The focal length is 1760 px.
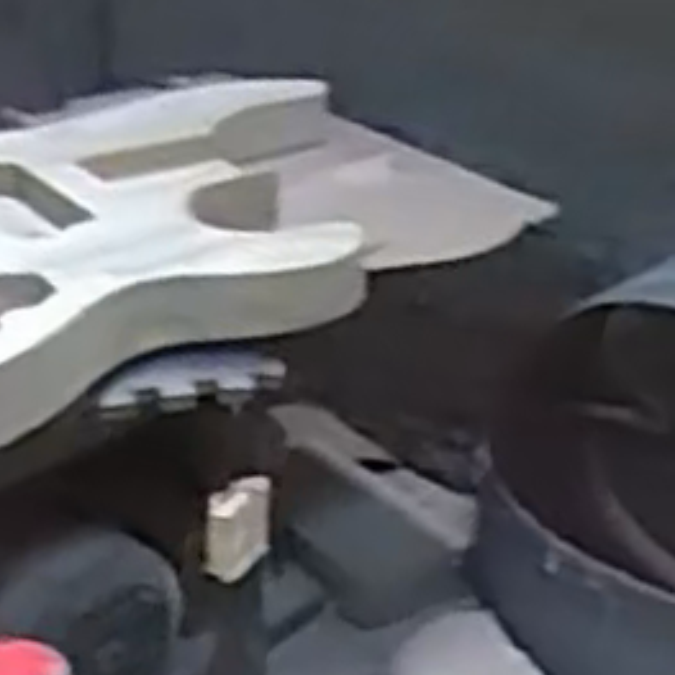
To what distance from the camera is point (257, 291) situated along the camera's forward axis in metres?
0.860

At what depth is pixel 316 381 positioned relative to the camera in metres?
1.363

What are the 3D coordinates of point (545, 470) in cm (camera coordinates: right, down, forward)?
(15.0, 9.7, 128.5)

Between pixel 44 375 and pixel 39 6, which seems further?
pixel 39 6

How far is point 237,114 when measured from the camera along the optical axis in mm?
1064

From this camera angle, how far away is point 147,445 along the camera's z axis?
3.485 ft

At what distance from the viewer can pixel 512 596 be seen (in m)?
1.043

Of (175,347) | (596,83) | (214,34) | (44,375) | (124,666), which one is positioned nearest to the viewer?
(44,375)

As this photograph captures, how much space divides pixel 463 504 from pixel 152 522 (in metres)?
0.297

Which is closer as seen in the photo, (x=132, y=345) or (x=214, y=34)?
(x=132, y=345)

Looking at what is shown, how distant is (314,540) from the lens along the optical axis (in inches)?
45.70

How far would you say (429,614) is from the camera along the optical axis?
112.1cm

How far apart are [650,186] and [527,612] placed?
29.7cm

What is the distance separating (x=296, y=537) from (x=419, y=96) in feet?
1.237

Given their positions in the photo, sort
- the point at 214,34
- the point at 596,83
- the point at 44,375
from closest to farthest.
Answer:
the point at 44,375
the point at 596,83
the point at 214,34

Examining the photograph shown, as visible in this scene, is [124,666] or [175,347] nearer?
[175,347]

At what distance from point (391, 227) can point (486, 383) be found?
0.338 m

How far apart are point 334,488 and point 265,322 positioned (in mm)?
374

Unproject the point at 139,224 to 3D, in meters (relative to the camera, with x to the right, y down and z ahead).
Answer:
(-0.099, -0.057, 0.886)

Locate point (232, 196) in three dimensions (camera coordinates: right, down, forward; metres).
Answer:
(-0.056, -0.075, 0.937)

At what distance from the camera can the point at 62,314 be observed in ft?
2.597

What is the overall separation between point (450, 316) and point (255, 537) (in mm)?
681

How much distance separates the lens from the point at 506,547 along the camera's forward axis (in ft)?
3.431
